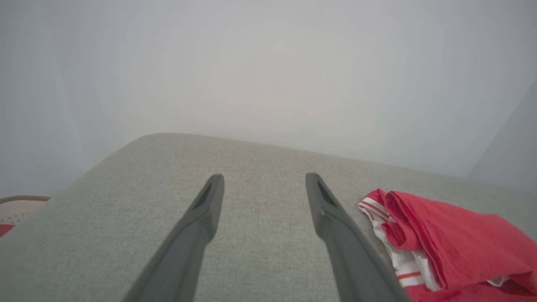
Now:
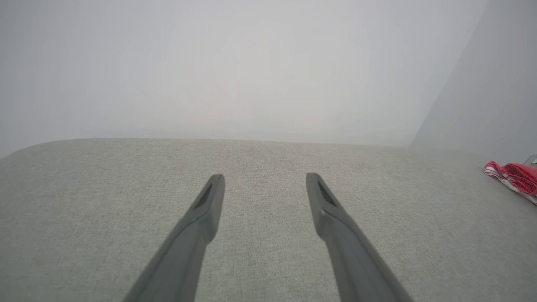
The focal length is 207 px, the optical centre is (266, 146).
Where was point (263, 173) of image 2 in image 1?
[322, 168]
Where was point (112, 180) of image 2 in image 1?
[213, 156]
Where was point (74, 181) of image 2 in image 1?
[188, 152]
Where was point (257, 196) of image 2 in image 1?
hidden
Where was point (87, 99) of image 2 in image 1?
[185, 100]
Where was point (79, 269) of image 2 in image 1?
hidden
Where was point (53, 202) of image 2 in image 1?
[176, 163]
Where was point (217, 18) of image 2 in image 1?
[293, 46]
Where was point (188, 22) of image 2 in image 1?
[270, 48]
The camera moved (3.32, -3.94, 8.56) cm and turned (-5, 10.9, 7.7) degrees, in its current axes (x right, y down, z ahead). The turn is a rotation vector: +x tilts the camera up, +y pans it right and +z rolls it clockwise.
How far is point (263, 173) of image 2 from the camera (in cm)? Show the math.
Same point in image 1: (322, 168)
Lens distortion: small
Without the rotation = (322, 168) rotated by (5, -10.9, -7.7) degrees = (282, 145)
Disparity in y = 145 - 173 = -28 px
Pixels from centre = 145 - 146 = -1 px
Depth = (focal length · move down - pixels from centre · move ahead) / disparity = (207 · (-3.94) - (-1) · 8.56) / (-28) = (-815.58 - (-8.56)) / (-28) = -807.02 / (-28) = 28.8 cm
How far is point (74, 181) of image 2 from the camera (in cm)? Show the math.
Same point in image 1: (188, 152)
Lens distortion: too large to triangulate
Depth ≈ 25.0 cm
